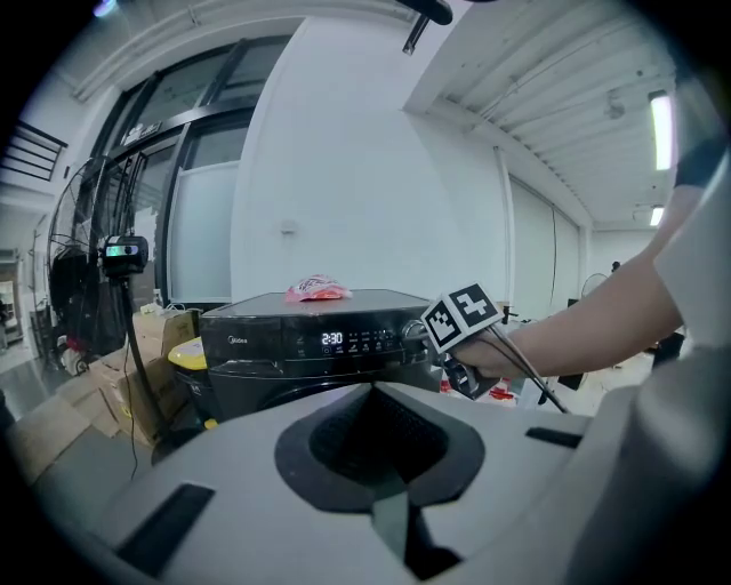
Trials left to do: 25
Query: i need the depth for the machine at (286, 347)
I need it in inches.
Result: 12.1 inches
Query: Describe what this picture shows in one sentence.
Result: A wide fisheye view shows a hand holding a device with black-and-white square markers near the control panel of a black Midea washing machine, in a white room with cardboard boxes on the left.
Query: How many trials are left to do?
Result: There are 25 trials left to do.
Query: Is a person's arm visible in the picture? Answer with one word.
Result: Yes
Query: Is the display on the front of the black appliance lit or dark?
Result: The display is lit.
